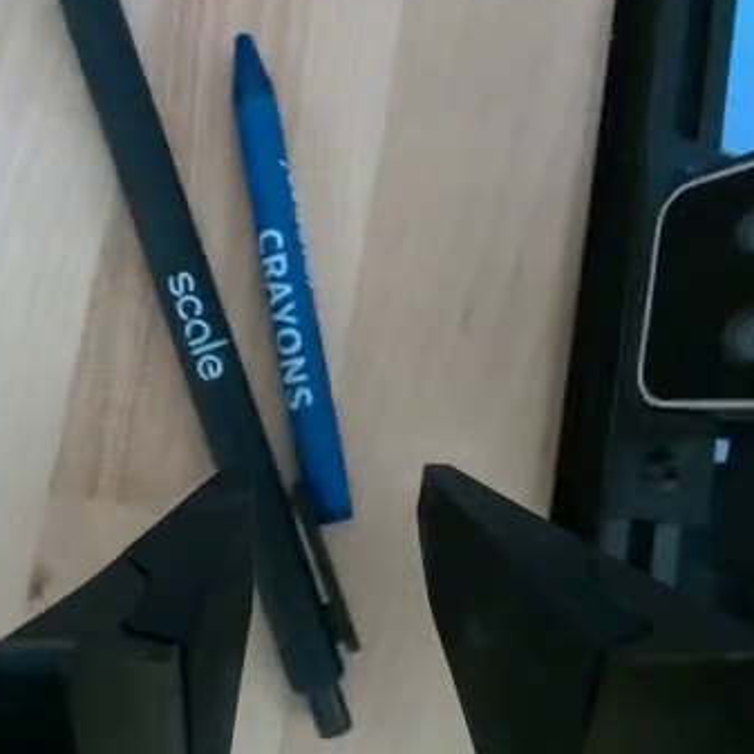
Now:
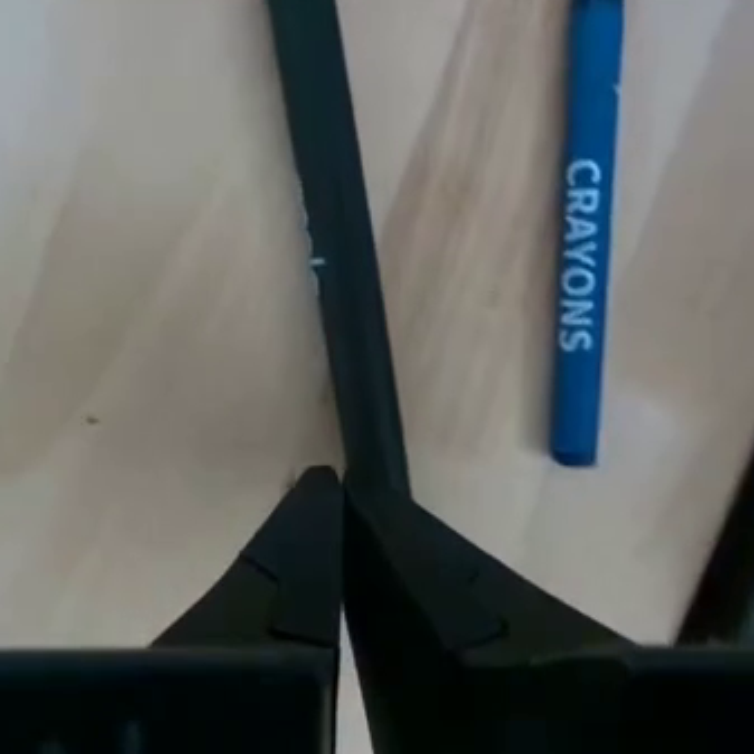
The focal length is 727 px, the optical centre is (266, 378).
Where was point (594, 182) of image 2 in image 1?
[279, 248]
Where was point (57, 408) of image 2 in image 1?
out of view
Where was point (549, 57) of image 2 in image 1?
[224, 145]
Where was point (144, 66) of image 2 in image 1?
out of view
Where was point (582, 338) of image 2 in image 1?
[304, 395]
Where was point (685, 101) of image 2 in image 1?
[373, 161]
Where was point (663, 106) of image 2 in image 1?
[352, 168]
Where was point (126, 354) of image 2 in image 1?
out of view
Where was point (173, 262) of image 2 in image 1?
out of view
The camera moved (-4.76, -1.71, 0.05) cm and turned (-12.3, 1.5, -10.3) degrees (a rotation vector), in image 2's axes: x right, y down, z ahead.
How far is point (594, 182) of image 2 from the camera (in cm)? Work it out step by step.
In image 1: (279, 248)
Lens distortion: small
Corrected for the turn = (279, 248) rotated by (12.3, -1.5, 10.3) degrees = (299, 82)
Shift in x = 299 - 594 = -295 px
Pixels from centre = 299 - 266 = 33 px
Depth = (focal length · move right - pixels from centre · move ahead) / shift = (727 · (-4.76) - 33 · 0.05) / (-295) = (-3460.52 - 1.65) / (-295) = -3462.17 / (-295) = 11.7 cm
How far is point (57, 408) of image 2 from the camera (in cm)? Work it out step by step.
In image 1: out of view, so can't triangulate
Depth ≈ 10.8 cm
